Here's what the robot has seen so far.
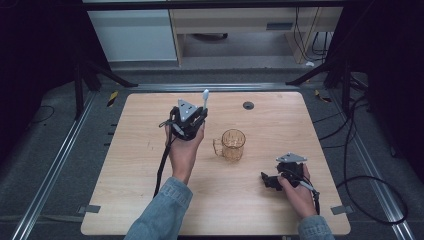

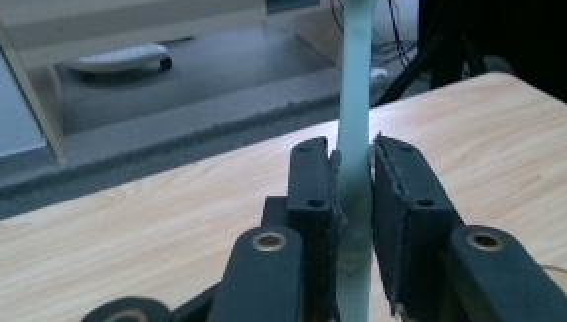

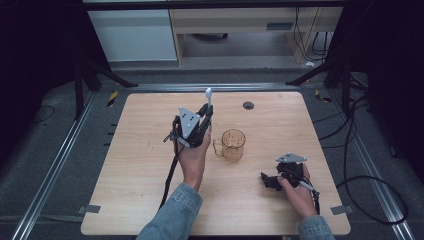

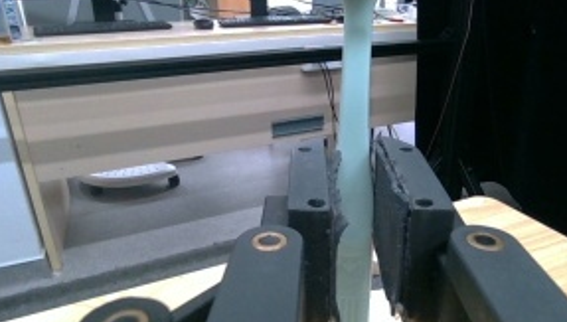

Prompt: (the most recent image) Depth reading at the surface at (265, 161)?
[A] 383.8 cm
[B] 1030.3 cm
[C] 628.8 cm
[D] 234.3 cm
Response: D

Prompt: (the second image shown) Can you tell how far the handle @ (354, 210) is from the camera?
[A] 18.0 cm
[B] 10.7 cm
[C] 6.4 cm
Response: B

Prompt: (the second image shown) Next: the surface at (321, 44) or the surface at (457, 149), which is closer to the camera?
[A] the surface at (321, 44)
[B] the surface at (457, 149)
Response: B

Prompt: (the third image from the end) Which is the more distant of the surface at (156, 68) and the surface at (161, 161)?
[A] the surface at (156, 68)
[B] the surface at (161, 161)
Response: A

